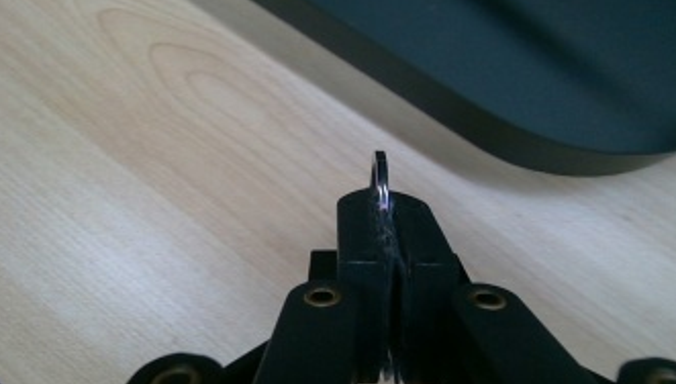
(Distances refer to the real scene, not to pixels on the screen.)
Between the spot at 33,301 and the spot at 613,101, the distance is 23.9 cm.
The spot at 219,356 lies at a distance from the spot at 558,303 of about 12.6 cm.
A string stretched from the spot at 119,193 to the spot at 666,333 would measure 21.3 cm.
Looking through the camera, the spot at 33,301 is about 17.1 cm away.
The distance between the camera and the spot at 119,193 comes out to 17.8 cm.
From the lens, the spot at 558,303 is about 16.0 cm away.
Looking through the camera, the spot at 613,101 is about 17.4 cm away.
